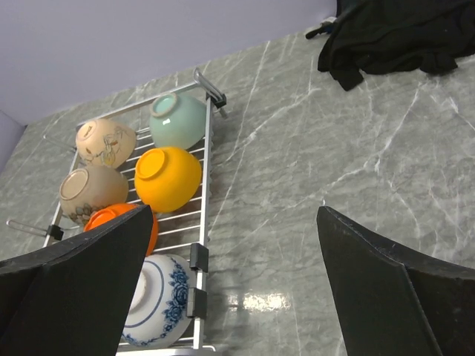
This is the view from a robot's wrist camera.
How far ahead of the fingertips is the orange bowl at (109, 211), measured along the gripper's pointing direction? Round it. 15 centimetres
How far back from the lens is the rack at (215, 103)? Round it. 52 centimetres
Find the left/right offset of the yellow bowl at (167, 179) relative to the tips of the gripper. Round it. left 11 centimetres
